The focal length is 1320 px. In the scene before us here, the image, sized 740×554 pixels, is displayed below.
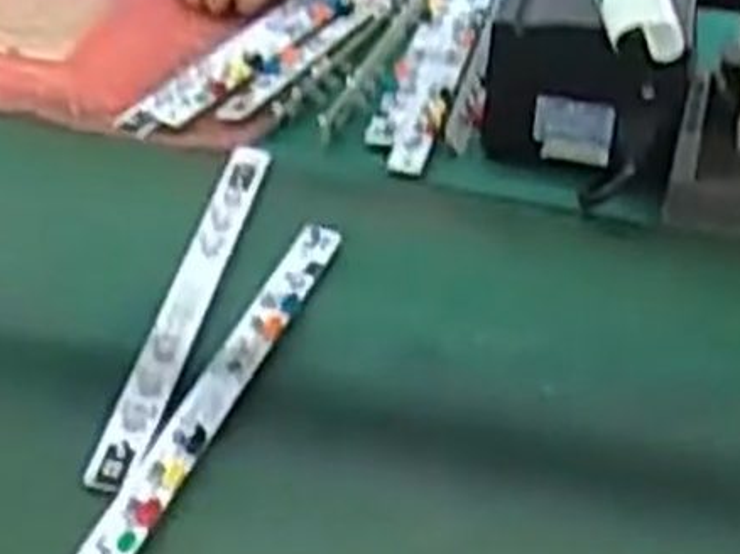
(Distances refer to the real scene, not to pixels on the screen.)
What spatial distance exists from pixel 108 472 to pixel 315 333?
0.13 m

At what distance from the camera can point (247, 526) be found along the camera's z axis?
60.8 cm

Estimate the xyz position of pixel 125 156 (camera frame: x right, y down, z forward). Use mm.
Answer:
(-151, -75, 837)

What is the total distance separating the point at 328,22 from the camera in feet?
3.26

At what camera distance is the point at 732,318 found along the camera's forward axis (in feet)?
2.44

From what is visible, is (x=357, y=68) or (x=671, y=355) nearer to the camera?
(x=671, y=355)

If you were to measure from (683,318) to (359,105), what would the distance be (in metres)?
0.28

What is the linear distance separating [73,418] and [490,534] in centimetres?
21.0

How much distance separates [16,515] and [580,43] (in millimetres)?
438

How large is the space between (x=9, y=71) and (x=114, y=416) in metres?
0.35

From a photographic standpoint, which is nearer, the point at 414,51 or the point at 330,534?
the point at 330,534

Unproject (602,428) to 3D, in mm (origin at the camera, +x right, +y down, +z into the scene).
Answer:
(116, 76, 652)

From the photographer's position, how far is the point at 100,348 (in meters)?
0.69

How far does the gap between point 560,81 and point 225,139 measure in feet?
0.71

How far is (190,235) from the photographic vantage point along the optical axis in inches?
30.13

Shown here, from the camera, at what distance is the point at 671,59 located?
776 millimetres

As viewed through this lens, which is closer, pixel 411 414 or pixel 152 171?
pixel 411 414

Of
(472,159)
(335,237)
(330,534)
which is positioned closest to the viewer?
(330,534)

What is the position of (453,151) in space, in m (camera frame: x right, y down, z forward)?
(0.055, -0.083, 0.865)

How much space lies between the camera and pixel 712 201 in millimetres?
808

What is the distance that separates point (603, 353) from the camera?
700 millimetres

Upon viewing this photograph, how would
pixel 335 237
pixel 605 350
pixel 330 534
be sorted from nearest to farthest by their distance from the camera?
pixel 330 534 < pixel 605 350 < pixel 335 237

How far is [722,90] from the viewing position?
0.83 meters
